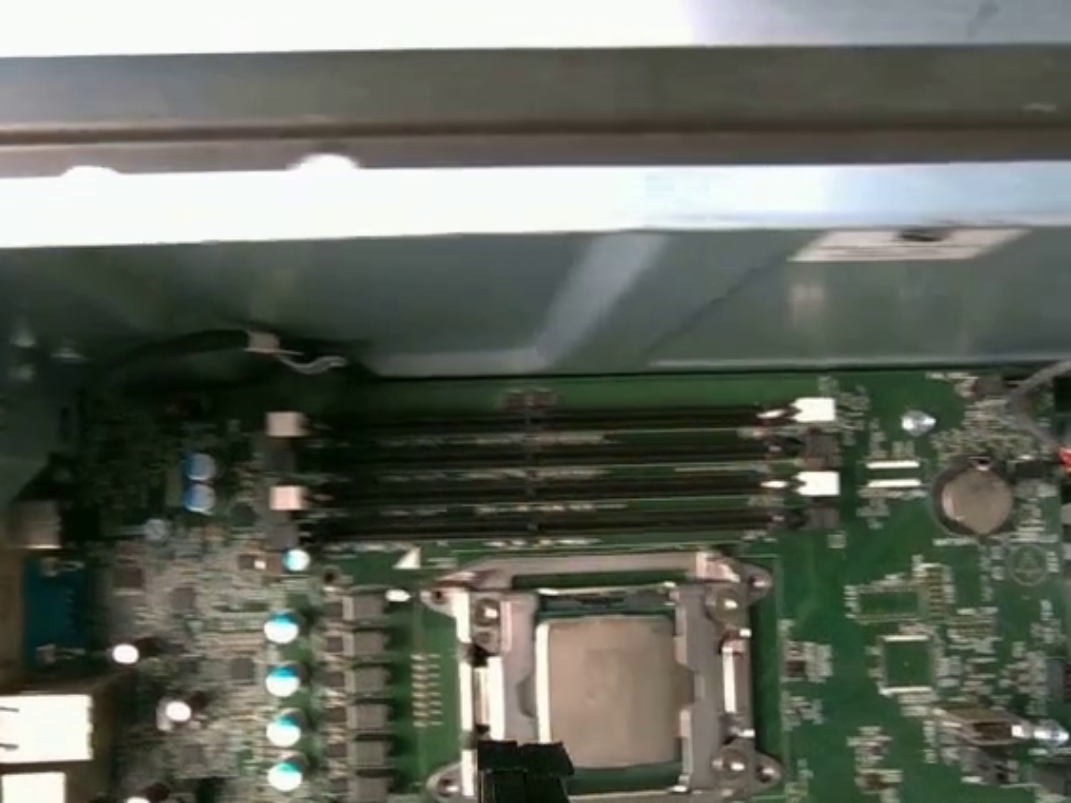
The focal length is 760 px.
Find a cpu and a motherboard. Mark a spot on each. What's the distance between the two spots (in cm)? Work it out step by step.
Cpu: at (611, 693), depth ≈ 21.3 cm
Motherboard: at (919, 621), depth ≈ 22.5 cm
Offset in the image plane ≈ 9.7 cm
Depth offset = 22.5 - 21.3 = 1.2 cm
Straight-line distance = √(offset in the image plane² + depth offset²) = √(9.7² + 1.2²) = 9.8 cm
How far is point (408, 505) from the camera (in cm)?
22.1
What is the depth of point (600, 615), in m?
0.216
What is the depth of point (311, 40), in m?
0.074
